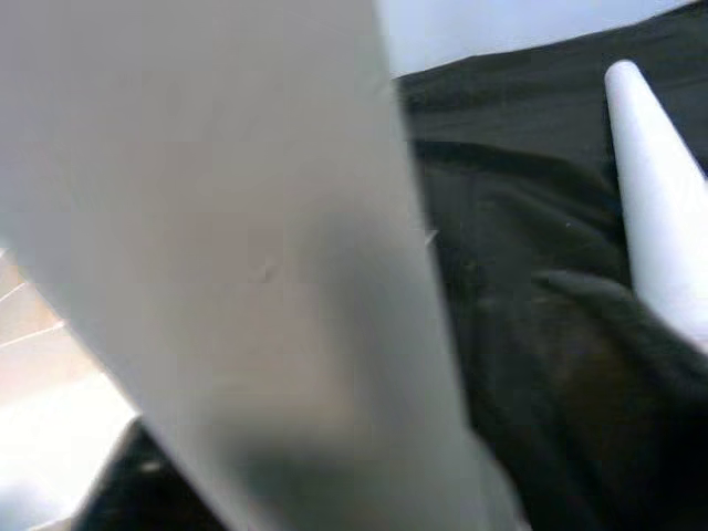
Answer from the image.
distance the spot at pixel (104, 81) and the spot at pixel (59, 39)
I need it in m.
0.010 m
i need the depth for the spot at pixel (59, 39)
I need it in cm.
8.3 cm
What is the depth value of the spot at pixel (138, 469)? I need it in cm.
6.5 cm
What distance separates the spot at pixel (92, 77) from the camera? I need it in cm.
8.5 cm
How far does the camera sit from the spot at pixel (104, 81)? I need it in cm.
8.5 cm
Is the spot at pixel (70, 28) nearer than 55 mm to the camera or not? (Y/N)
N
